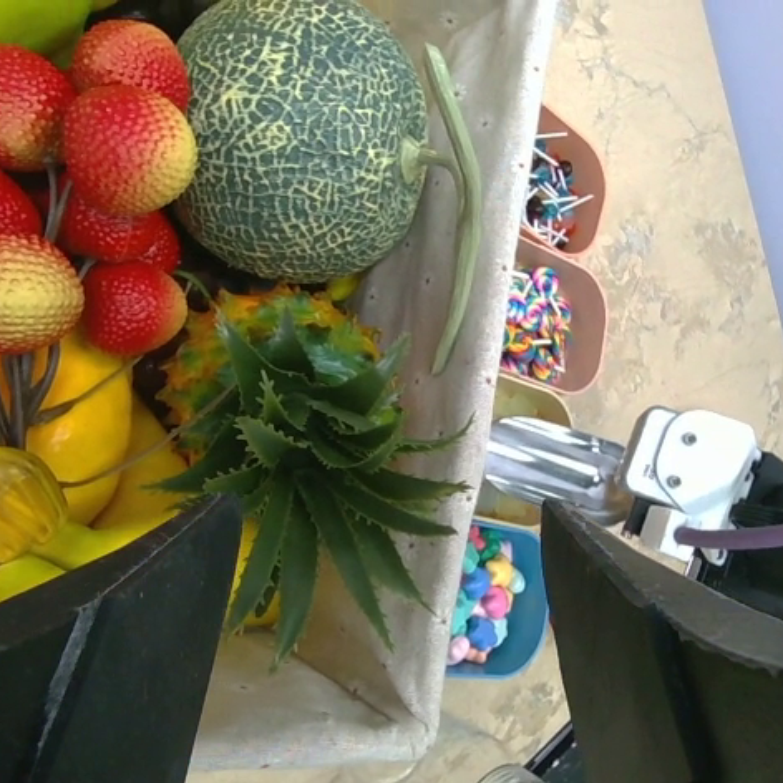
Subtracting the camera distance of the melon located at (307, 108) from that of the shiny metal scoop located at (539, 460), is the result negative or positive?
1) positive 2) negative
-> 1
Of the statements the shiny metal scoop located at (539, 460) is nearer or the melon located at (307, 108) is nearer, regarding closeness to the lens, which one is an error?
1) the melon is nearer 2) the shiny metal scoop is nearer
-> 2
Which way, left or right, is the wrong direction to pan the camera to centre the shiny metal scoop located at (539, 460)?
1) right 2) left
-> 2
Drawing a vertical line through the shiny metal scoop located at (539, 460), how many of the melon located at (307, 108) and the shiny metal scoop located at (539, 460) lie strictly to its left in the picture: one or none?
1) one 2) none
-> 1
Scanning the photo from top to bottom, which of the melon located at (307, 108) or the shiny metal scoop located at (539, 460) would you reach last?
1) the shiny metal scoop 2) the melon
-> 1
